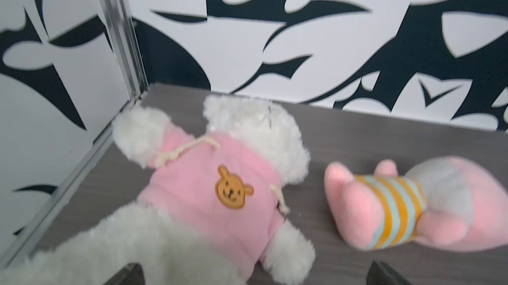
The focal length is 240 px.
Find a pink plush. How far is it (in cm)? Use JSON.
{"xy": [448, 207], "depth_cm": 23.0}
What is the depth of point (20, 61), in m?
0.285
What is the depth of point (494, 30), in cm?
37.4
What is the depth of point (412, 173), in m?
0.269
